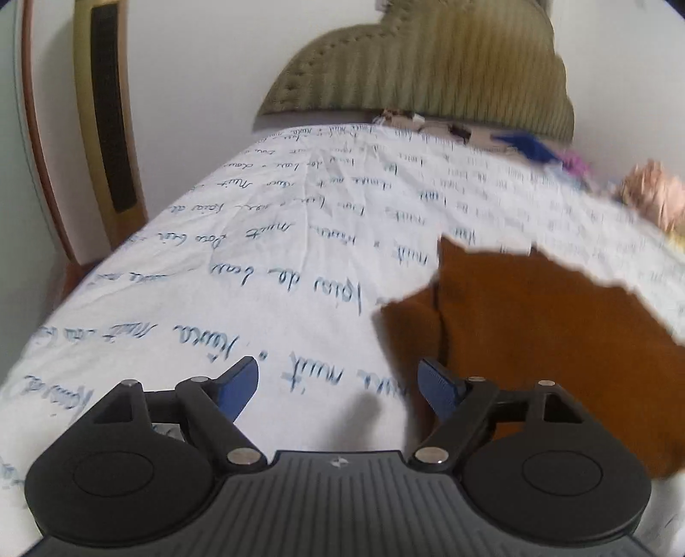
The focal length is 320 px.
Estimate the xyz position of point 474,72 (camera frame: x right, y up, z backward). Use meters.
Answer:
(0.581, 0.891, -1.064)

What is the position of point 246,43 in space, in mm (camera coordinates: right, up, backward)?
(-271, 707, -729)

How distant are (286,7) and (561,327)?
3.423 ft

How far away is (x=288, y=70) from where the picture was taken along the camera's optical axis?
824 mm

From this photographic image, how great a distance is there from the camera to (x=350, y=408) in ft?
0.589

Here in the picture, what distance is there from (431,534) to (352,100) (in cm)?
112.9

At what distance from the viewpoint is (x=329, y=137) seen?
528 mm

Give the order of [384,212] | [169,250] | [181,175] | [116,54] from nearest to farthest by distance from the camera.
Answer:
[169,250]
[384,212]
[116,54]
[181,175]

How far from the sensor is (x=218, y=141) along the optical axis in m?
0.904

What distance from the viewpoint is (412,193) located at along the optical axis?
0.385 m

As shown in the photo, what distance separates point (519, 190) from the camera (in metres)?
0.477

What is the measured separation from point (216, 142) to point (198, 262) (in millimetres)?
822

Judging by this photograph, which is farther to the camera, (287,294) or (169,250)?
(169,250)

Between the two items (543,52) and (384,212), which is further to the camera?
(543,52)

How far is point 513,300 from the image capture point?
10.27 inches

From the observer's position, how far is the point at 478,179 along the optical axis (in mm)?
470

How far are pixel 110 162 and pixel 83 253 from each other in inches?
19.88

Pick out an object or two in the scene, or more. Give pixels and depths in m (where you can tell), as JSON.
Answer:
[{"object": "pale pink cloth", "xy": [655, 197]}, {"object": "bed sheet", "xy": [257, 266], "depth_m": 0.246}, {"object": "garment", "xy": [535, 339], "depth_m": 0.230}, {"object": "gold-coloured panel", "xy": [107, 116], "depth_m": 0.503}, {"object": "headboard", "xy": [433, 64], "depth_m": 0.977}, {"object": "dark blue cloth", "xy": [527, 146], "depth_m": 0.965}]
